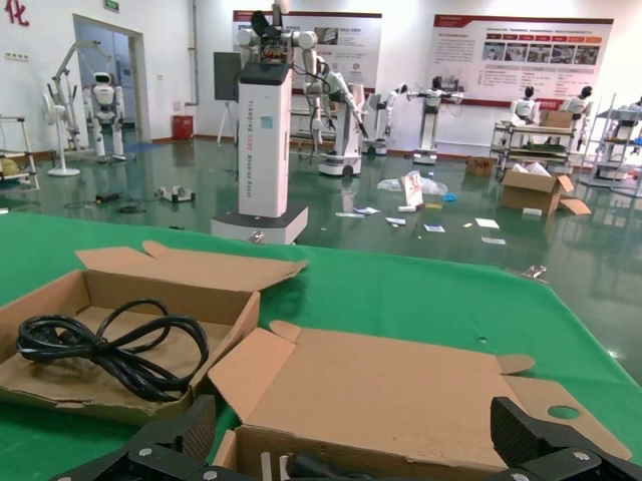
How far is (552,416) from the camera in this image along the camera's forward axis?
1.217 feet

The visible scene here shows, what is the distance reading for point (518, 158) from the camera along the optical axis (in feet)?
18.77

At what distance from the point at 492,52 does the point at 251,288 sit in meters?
6.87

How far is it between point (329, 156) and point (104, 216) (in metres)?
3.10

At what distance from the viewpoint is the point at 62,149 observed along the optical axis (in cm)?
511.0

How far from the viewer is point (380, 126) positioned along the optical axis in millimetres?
6519

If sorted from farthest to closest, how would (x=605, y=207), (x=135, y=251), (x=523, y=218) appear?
(x=605, y=207), (x=523, y=218), (x=135, y=251)

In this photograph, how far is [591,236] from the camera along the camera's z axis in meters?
3.81

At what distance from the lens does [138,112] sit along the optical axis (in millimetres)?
6523

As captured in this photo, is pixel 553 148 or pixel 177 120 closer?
pixel 553 148

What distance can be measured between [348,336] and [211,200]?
389.6 centimetres

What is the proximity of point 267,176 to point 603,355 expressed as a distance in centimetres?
229.8

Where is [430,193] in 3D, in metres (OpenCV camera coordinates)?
(1.346, -0.613, 4.917)

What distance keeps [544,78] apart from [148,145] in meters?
6.72

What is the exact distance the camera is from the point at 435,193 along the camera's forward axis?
4.91 m

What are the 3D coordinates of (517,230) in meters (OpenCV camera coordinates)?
(1.902, -0.116, 3.836)

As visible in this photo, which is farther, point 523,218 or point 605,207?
point 605,207

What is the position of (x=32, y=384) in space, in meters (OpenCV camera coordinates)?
(-0.289, 0.141, 0.387)

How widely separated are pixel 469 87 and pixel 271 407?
690.6 cm

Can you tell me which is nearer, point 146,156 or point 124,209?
point 124,209

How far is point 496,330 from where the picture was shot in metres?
0.54

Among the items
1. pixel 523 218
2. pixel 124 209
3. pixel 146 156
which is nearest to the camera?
pixel 124 209

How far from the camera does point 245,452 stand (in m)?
0.29
